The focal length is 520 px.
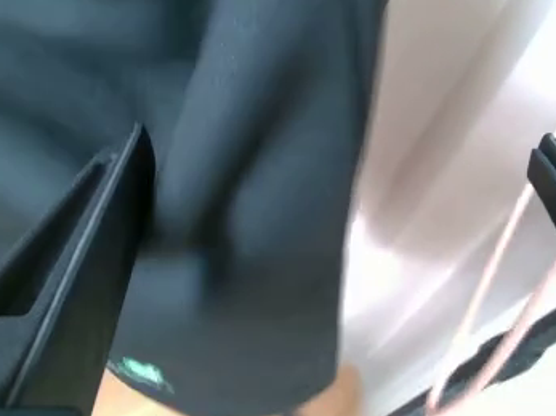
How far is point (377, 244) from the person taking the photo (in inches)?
38.42

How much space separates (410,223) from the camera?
2.861 ft

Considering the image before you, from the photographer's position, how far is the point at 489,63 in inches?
26.41

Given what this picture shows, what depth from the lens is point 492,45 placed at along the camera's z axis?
672 mm

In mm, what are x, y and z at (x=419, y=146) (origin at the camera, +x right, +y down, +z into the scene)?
(247, -107, 879)

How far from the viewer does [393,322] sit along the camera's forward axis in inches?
43.99

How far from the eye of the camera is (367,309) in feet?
3.669

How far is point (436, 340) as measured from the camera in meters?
0.942

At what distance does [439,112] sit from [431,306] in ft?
1.268

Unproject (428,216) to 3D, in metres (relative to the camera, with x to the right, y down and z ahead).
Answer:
(0.252, 0.015, 0.844)

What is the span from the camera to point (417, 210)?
843 mm

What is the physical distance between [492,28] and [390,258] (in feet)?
1.488

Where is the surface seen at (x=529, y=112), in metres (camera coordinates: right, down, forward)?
(0.323, -0.121, 0.632)

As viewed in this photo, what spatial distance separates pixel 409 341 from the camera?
106.1 cm
